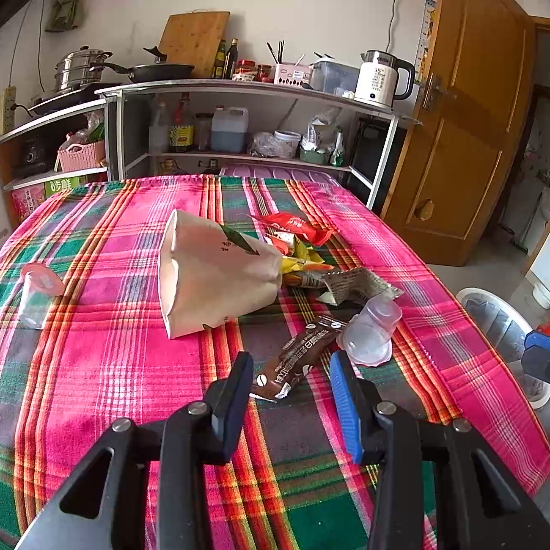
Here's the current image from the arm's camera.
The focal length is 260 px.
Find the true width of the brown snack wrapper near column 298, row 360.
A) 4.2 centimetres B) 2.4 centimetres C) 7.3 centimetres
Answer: B) 2.4 centimetres
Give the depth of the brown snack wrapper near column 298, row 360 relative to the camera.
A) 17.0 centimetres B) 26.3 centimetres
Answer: A) 17.0 centimetres
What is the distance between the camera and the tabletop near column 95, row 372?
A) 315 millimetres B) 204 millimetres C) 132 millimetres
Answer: C) 132 millimetres
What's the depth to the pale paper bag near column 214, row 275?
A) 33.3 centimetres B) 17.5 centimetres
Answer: B) 17.5 centimetres
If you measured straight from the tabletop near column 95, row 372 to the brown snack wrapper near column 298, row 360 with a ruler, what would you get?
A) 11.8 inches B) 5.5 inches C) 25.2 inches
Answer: B) 5.5 inches
